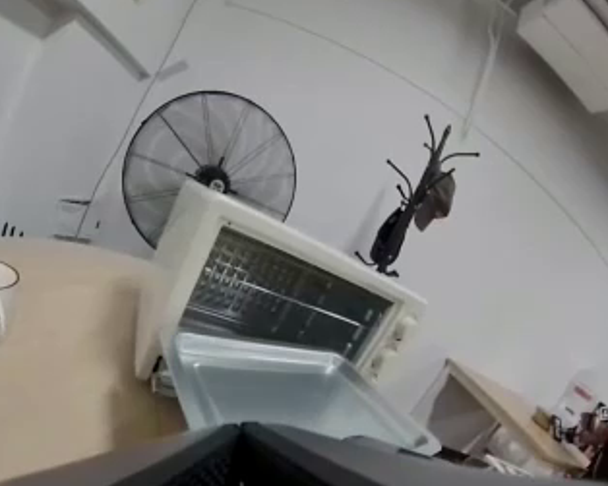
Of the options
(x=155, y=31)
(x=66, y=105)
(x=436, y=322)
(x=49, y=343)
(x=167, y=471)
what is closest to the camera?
(x=167, y=471)

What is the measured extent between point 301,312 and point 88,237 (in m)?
1.529

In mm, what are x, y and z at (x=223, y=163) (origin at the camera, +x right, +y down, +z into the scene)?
(-331, -348, 1210)

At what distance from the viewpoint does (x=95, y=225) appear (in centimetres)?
139.5

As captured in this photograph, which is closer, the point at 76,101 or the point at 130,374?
the point at 130,374

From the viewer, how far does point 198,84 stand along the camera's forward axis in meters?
1.503

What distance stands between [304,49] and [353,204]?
93.8cm

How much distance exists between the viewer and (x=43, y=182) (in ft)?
3.252

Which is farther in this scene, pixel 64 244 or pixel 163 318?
pixel 64 244

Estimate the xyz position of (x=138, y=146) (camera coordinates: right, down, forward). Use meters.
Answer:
(-0.638, -0.411, 1.031)

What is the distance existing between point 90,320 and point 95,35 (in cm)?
126.3

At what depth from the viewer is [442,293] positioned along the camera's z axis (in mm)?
1845

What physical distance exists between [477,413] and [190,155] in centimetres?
262.6

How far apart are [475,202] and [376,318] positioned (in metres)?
1.704

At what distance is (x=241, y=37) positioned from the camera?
1528 mm

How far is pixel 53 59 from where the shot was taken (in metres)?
0.787

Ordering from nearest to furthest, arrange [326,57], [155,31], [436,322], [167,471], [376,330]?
[167,471] → [376,330] → [155,31] → [326,57] → [436,322]

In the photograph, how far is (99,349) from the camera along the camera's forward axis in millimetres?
327

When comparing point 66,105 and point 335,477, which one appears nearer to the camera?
point 335,477

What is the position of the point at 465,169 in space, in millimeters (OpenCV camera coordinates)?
(1016, -470, 1804)

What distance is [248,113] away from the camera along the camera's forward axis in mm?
1181

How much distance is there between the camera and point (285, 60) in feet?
5.197

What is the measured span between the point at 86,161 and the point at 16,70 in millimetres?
601
